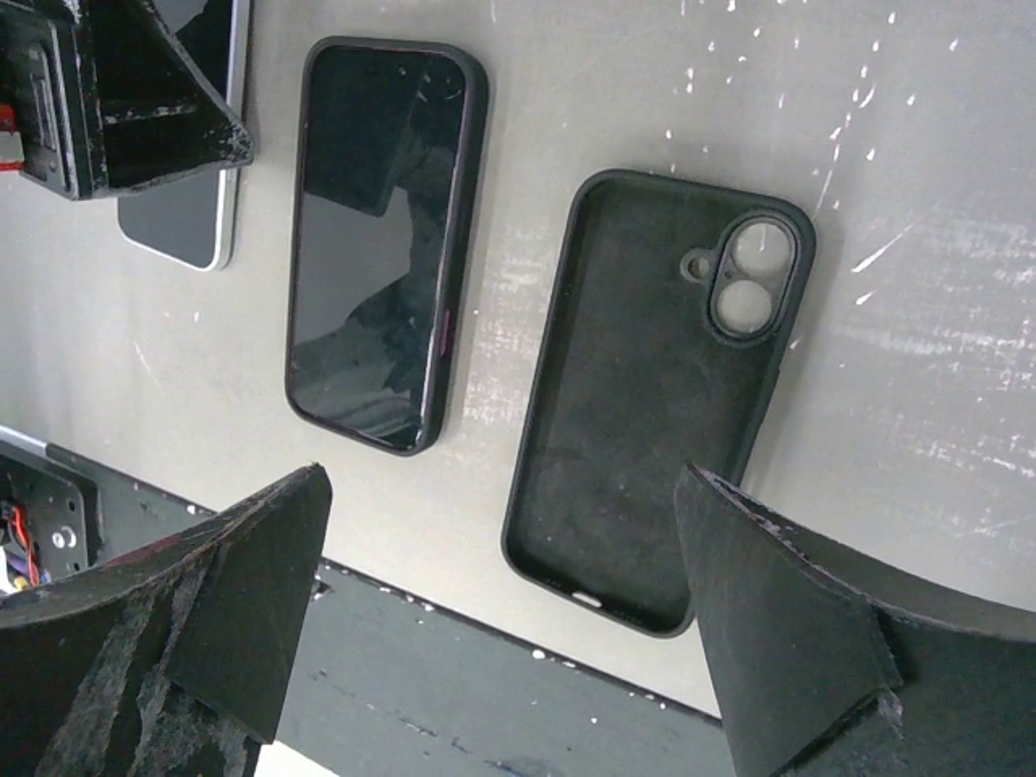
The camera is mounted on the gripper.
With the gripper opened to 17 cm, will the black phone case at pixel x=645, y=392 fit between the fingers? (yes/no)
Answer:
Yes
